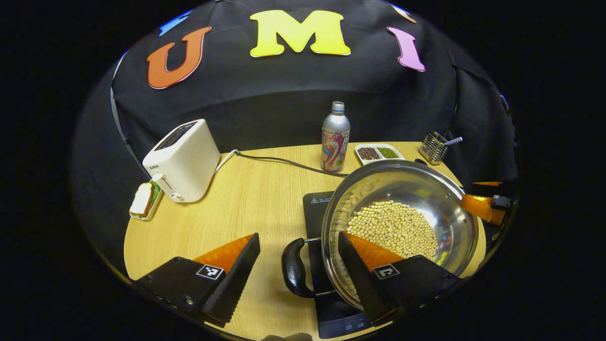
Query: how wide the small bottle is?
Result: 5.2 cm
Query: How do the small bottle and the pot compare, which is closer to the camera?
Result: The pot
